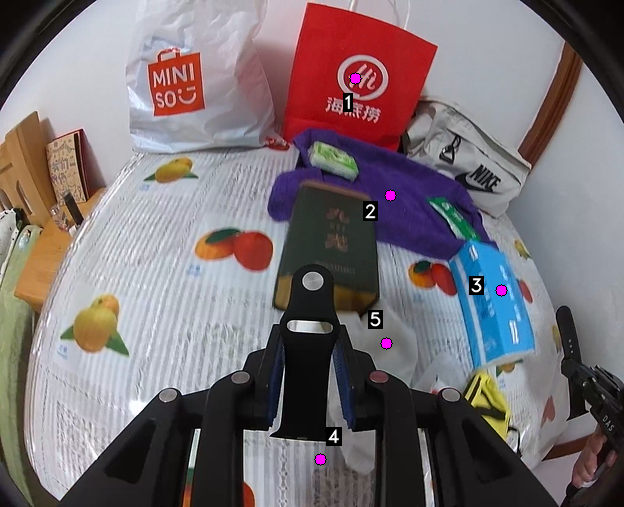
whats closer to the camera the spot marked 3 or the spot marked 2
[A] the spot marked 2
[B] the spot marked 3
[B]
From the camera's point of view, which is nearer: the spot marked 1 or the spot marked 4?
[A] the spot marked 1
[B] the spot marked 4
[B]
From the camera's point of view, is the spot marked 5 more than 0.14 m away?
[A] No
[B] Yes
[B]
